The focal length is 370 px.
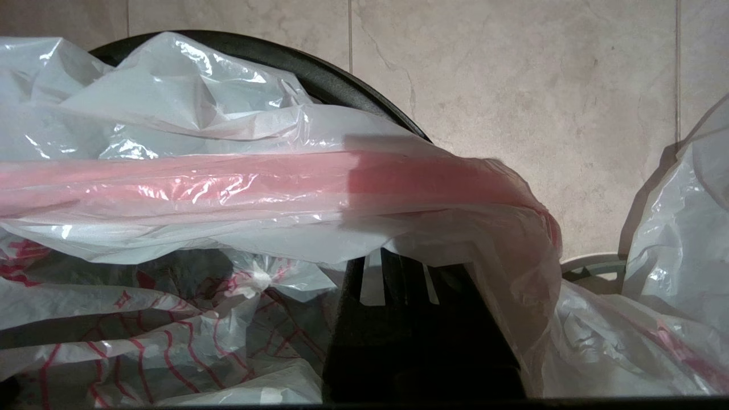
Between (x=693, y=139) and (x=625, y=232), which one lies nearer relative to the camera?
(x=693, y=139)

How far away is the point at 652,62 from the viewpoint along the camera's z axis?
1.068 ft

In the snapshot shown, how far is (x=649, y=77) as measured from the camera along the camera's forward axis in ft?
1.073

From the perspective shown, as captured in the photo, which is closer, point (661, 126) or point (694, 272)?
point (694, 272)

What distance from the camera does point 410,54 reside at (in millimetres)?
380

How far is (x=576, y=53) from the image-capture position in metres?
0.341

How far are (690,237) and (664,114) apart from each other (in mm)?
115

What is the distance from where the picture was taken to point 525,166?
0.360 m

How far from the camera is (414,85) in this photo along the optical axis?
38.2 cm

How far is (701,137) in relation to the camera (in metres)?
0.291

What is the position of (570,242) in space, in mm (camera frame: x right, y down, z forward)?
(198, 35, 354)

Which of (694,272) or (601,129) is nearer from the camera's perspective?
(694,272)

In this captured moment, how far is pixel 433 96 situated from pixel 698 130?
0.230 m

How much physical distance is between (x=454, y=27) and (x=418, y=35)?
1.43 inches

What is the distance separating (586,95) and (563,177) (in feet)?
0.261

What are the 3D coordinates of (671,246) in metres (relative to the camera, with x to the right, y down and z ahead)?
(0.250, 0.033, 0.297)

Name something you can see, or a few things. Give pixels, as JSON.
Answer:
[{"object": "pink band", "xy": [284, 183]}]

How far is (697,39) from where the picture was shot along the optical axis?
1.038ft
